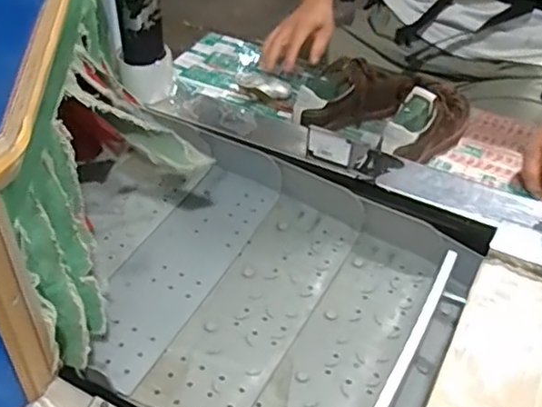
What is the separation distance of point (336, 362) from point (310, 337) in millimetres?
42

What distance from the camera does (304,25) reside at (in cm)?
105.9

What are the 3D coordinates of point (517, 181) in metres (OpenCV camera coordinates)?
(0.378, -0.034, 0.977)

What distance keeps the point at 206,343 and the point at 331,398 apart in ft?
0.498

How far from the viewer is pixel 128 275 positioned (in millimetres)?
765

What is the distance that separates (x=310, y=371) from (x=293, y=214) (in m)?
0.246

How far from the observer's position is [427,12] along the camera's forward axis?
1181 millimetres

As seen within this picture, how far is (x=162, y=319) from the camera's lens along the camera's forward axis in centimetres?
72.4

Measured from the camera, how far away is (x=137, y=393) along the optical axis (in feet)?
2.128

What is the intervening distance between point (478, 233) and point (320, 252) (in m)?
0.200

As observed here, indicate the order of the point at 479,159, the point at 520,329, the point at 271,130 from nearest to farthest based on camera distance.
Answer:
the point at 520,329
the point at 271,130
the point at 479,159

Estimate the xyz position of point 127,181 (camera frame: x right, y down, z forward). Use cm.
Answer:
(-20.3, -3.1, 87.2)

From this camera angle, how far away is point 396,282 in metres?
0.809

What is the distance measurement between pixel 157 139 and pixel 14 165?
26.9cm

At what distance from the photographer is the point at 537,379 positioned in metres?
0.635

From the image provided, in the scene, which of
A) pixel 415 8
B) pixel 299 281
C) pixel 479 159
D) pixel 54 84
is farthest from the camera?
pixel 415 8

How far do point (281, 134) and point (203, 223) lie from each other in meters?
0.189

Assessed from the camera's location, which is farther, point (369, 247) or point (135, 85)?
point (135, 85)

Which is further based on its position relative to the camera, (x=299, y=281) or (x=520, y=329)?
(x=299, y=281)

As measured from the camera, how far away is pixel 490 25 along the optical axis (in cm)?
113.9

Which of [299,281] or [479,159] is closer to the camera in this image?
[299,281]

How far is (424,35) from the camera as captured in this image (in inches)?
46.50

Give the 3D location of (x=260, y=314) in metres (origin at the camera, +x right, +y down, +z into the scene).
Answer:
(-0.014, 0.134, 0.746)
